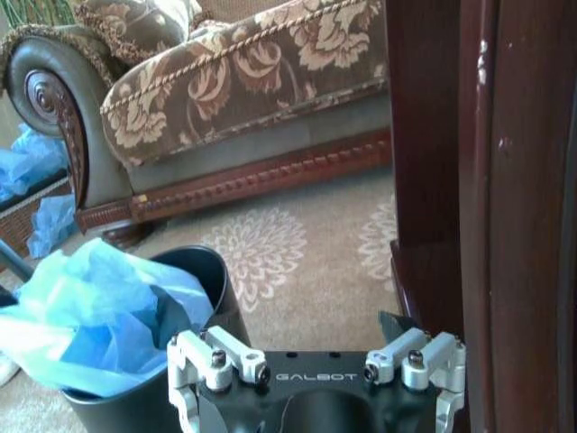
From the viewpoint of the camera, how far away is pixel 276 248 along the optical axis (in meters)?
0.903

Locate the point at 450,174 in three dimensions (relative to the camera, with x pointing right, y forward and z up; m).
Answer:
(0.306, 0.563, 0.068)

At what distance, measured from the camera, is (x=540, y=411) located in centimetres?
24.0

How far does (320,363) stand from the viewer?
0.132m

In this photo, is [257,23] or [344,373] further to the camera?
[257,23]

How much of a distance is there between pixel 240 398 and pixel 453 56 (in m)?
0.536

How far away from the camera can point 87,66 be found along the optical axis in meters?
0.942

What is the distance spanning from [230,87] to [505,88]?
741mm

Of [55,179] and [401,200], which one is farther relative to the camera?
[55,179]

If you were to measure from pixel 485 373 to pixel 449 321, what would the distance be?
262 mm

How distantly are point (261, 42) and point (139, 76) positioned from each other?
0.387 m

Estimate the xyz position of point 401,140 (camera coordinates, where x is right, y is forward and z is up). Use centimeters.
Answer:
(20.6, 54.7, 11.4)

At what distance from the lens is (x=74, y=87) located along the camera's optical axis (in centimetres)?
93.8

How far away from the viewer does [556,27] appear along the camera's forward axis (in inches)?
6.76

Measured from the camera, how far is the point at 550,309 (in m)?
0.220

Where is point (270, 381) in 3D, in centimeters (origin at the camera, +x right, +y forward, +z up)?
(-0.9, 12.4, -5.1)

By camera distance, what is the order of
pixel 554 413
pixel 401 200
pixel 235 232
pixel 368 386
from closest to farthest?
pixel 368 386 → pixel 554 413 → pixel 401 200 → pixel 235 232

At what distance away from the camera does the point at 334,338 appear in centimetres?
61.6

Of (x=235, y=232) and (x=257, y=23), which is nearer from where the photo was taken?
(x=257, y=23)

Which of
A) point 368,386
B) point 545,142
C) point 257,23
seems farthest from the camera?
point 257,23

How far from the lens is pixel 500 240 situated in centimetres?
22.1

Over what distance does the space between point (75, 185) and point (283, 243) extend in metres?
0.791

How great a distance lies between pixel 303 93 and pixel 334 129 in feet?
0.534
